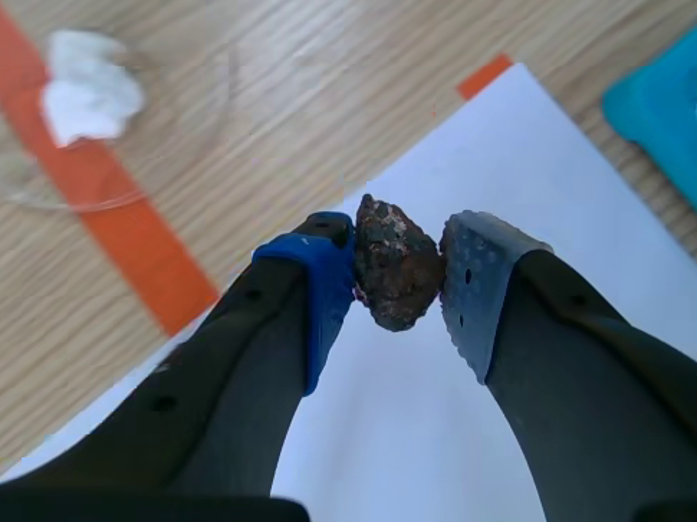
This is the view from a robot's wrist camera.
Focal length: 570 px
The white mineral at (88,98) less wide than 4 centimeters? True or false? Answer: True
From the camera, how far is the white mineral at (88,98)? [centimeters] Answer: About 16.2 centimeters
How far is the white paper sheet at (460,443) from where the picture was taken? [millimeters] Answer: About 163 millimeters
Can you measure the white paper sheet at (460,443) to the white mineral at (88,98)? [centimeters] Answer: About 14.6 centimeters
